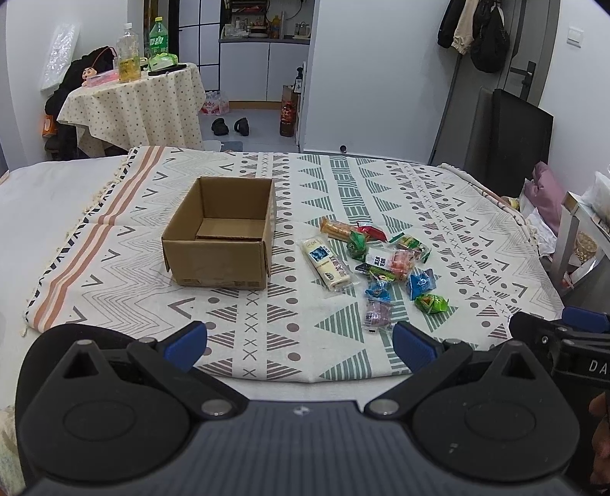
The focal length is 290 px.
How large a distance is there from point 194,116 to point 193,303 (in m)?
0.891

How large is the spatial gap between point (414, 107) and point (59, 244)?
6.418 feet

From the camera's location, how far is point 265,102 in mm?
2665

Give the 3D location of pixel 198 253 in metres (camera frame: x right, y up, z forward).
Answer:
(-0.151, -0.007, 0.388)

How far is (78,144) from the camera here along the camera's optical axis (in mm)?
984

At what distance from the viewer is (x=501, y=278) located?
0.517 meters

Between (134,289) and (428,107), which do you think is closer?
(134,289)

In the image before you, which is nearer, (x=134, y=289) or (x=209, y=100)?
(x=134, y=289)

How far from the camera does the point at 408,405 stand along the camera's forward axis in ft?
0.193

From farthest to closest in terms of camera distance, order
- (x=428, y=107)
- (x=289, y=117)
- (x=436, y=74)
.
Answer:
(x=289, y=117), (x=428, y=107), (x=436, y=74)

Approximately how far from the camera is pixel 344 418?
0.055 m

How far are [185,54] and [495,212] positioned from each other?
3471 mm

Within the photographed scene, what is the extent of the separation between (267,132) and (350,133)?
77.4 cm

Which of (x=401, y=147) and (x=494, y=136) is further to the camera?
(x=401, y=147)

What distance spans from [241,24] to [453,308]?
321.0cm

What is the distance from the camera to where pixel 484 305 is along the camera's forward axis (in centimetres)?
44.5

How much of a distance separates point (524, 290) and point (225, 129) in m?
2.205

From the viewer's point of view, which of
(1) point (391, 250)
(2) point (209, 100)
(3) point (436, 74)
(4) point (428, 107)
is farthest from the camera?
(2) point (209, 100)

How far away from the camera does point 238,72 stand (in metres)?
2.434

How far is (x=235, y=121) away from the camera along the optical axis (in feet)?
7.742

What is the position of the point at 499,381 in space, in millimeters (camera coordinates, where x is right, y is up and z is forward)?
(54, -36, 59)

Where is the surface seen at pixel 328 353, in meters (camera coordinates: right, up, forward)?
(0.034, -0.149, 0.386)

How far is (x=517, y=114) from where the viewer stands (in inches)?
29.15
